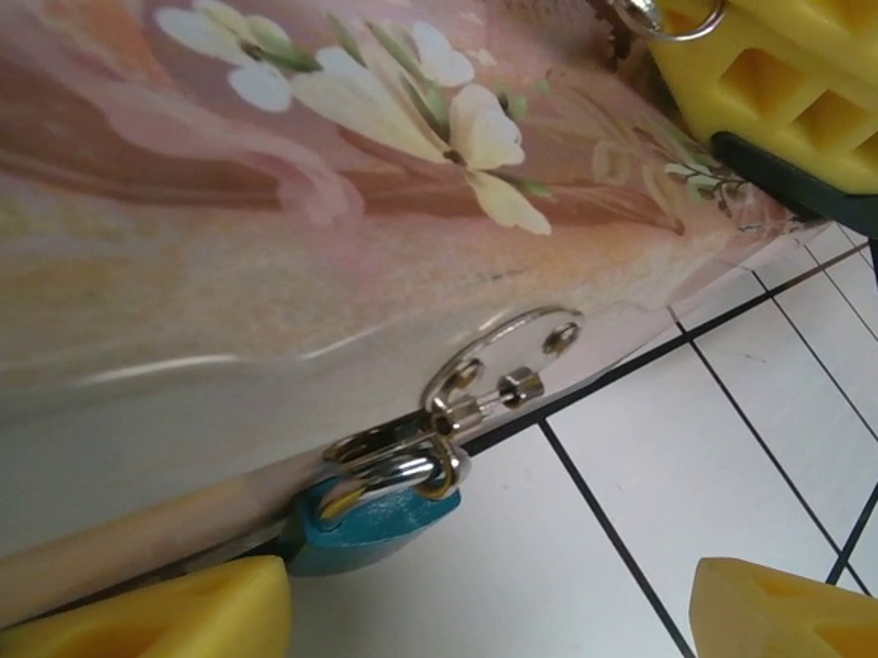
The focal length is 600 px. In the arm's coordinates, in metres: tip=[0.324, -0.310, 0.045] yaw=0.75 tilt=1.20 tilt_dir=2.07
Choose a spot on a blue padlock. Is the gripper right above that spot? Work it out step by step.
Blue padlock: at (373, 511)
Spot straight below the gripper: (392, 634)
Offset right in the picture ≈ -0.019 m
Offset up in the picture ≈ 0.009 m
Picture right, in the arm's axes = (cos(yaw), sin(yaw)) = (cos(0.75), sin(0.75)) = (0.732, 0.682)
Picture up, in the arm's axes = (-sin(yaw), cos(yaw)) = (-0.682, 0.732)
Move = offset right × picture right + offset up × picture up = -0.019 × (0.732, 0.682) + 0.009 × (-0.682, 0.732) = (-0.020, -0.006) m
Goal = tip + move = (0.324, -0.310) + (-0.020, -0.006) = (0.304, -0.316) m
Length of the move = √((-0.020)² + (-0.006)²) = 0.021 m
Lined up (within 0.02 m)? 0.021 ≥ 0.02, so no
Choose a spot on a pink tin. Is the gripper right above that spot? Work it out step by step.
Pink tin: at (228, 228)
Spot straight below the gripper: (392, 634)
Offset right in the picture ≈ -0.052 m
Offset up in the picture ≈ 0.004 m
Picture right, in the arm's axes = (cos(yaw), sin(yaw)) = (cos(0.75), sin(0.75)) = (0.732, 0.682)
Picture up, in the arm's axes = (-sin(yaw), cos(yaw)) = (-0.682, 0.732)
Move = offset right × picture right + offset up × picture up = -0.052 × (0.732, 0.682) + 0.004 × (-0.682, 0.732) = (-0.041, -0.033) m
Goal = tip + move = (0.324, -0.310) + (-0.041, -0.033) = (0.283, -0.343) m
Length of the move = √((-0.041)² + (-0.033)²) = 0.053 m
Lined up (within 0.02 m)? 0.053 ≥ 0.02, so no
